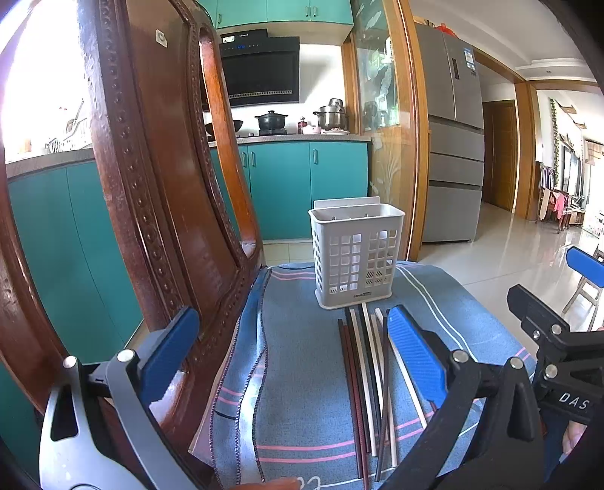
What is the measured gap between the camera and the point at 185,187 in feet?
0.711

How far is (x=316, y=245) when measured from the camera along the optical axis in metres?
0.356

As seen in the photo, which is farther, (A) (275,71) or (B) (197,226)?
(A) (275,71)

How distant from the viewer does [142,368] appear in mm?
60

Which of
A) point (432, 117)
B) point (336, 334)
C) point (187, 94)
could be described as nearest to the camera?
point (187, 94)

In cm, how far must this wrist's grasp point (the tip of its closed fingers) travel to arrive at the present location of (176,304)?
10.1

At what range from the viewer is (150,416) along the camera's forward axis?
4.2 centimetres

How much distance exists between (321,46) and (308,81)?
44.0 cm

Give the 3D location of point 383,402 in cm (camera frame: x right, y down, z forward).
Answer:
(10.1, 17.6, 19.6)

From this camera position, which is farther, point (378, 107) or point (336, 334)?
point (378, 107)

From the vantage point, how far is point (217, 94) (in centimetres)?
31.6

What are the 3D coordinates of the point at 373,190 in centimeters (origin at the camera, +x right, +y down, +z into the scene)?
(58.6, -38.2, 156.2)

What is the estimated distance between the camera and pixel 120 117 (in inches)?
4.68

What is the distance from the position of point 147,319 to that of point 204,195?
6.31 inches

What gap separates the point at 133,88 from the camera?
0.128 m

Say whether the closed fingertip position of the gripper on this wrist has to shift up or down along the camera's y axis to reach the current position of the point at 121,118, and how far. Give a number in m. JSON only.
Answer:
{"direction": "up", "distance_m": 0.129}

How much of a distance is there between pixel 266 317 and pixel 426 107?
138.7cm

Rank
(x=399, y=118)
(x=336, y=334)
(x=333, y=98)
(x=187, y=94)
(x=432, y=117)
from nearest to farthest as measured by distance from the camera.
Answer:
(x=187, y=94)
(x=336, y=334)
(x=399, y=118)
(x=432, y=117)
(x=333, y=98)

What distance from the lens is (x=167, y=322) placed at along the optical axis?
0.501 feet

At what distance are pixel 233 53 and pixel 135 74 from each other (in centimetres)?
183.6

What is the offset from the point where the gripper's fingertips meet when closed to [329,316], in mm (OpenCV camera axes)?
(59, 81, 219)

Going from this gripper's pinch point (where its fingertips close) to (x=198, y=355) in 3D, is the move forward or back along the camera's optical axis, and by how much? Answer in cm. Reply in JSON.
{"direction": "forward", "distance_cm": 4.4}

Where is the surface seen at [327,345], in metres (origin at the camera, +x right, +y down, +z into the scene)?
(0.049, 0.140, 0.293)

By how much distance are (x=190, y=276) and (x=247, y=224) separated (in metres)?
0.217

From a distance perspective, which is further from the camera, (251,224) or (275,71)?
(275,71)

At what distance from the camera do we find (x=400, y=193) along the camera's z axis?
1.156 m

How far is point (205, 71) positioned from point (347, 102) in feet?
6.172
